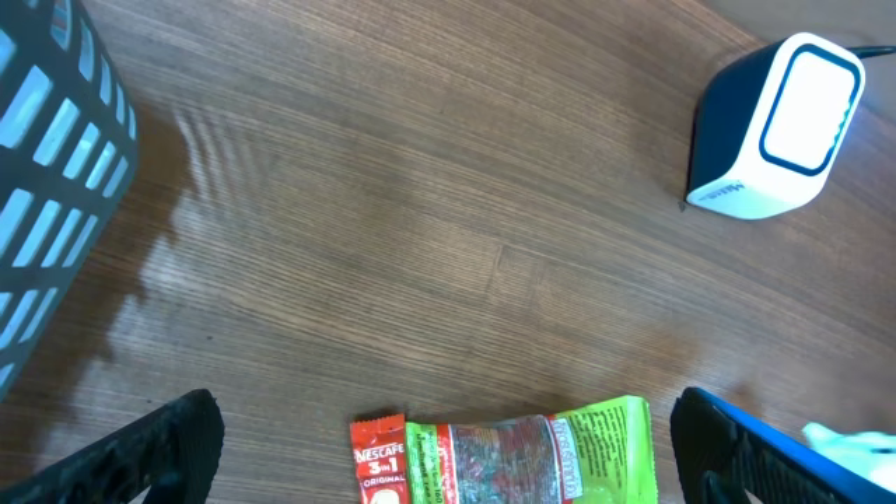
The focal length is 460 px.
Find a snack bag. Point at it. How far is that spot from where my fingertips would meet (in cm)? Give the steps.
Where the fingertips would meet: pixel (445, 414), depth ≈ 9.5 cm
Snack bag: pixel (570, 457), depth ≈ 28.6 cm
Ahead = object depth - fingertip depth = 28.6 - 9.5 = 19.1 cm
Right of the fingertips ≈ 7.7 cm
Down from the fingertips ≈ 9.5 cm
Total distance = sqrt(ahead^2 + right^2 + down^2) = sqrt(19.1^2 + 7.7^2 + 9.5^2) = 22.7 cm
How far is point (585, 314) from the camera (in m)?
0.346
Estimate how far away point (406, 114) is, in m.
0.320
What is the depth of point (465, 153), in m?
0.330
